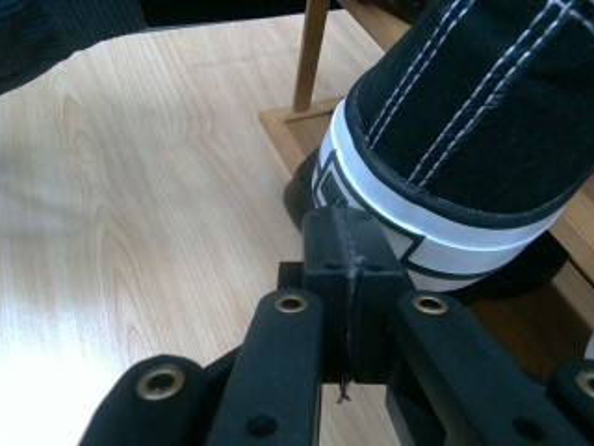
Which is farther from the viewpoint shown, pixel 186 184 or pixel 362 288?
pixel 186 184

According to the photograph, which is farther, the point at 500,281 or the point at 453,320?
the point at 500,281

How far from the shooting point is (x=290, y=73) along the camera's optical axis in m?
0.495

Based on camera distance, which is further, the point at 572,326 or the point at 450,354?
the point at 572,326

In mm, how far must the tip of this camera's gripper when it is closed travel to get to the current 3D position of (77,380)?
244

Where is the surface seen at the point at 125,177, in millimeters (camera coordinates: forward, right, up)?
(370, -158, 42)

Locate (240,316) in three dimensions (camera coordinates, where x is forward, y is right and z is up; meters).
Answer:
(0.312, -0.044, -0.072)

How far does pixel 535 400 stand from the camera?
0.168ft

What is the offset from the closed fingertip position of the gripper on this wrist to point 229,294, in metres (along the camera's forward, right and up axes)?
(0.209, -0.062, -0.050)

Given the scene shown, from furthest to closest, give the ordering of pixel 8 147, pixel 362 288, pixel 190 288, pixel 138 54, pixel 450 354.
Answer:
pixel 138 54, pixel 8 147, pixel 190 288, pixel 362 288, pixel 450 354

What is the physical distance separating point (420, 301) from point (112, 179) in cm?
35.3

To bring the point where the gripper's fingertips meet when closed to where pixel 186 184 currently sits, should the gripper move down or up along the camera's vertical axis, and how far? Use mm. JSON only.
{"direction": "up", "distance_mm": 42}

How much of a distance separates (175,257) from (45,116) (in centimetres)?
21.2

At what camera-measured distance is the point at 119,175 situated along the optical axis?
14.60 inches

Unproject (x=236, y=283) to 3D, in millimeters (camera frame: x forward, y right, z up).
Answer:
(327, -49, -49)

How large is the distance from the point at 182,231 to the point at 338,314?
285mm

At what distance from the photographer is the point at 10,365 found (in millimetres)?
270

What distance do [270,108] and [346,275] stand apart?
1.305 ft

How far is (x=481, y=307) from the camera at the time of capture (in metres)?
0.346

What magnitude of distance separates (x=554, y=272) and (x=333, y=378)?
34.5 cm

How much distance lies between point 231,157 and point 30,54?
20.9 cm

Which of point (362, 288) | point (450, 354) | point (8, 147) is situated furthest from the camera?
point (8, 147)

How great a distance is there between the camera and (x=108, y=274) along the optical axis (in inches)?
12.44

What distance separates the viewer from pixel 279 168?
0.404 m

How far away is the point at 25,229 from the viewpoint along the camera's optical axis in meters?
0.327

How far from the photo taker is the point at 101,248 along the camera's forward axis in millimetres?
327

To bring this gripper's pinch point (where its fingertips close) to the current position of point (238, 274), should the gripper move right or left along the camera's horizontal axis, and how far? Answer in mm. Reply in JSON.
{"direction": "left", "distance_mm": 57}
